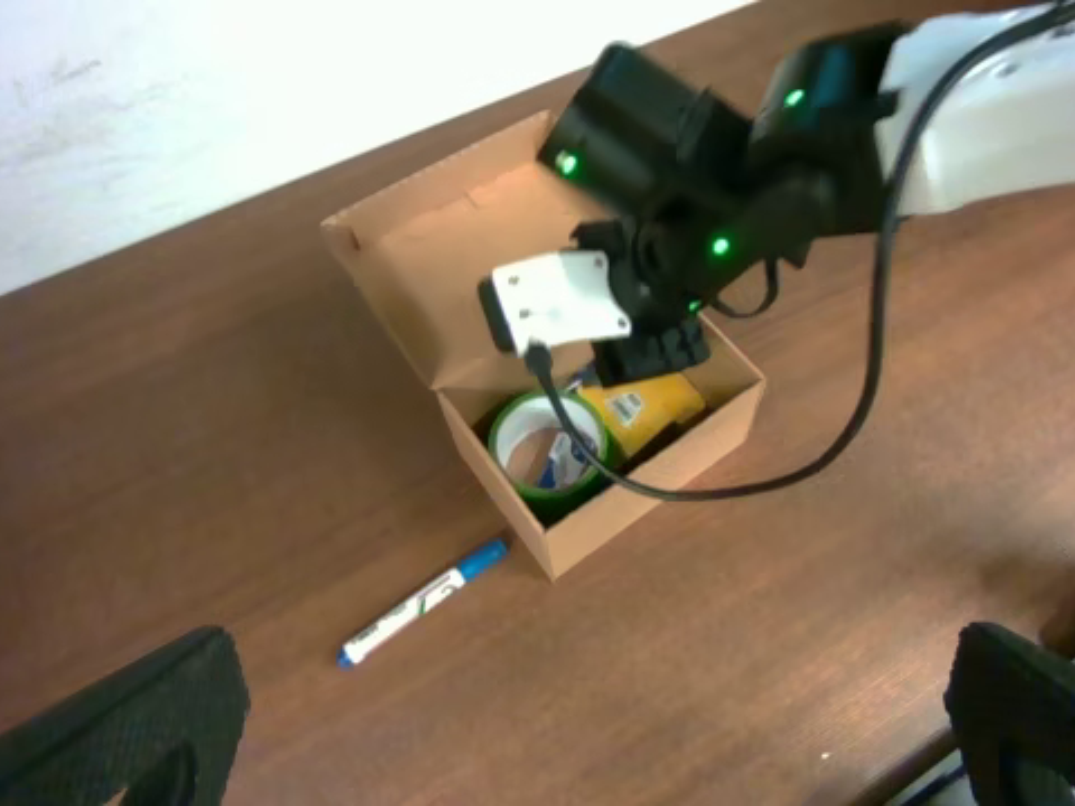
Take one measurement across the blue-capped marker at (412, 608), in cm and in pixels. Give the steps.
Actual size ≈ 13.9 cm
Opposite edges: (338, 663), (503, 542)
Size in pixels = √((503 - 338)² + (663 - 542)²) = 205 px
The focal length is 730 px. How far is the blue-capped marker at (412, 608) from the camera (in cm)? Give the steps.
Distance = focal length × actual size / size in pixels = 730 × 13.9 / 205 = 49.5 cm
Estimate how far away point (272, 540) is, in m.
0.559
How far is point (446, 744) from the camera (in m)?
0.487
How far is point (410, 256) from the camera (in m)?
0.543
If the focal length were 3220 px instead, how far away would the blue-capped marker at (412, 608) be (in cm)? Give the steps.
Distance = focal length × actual size / size in pixels = 3220 × 13.9 / 205 = 218.3 cm
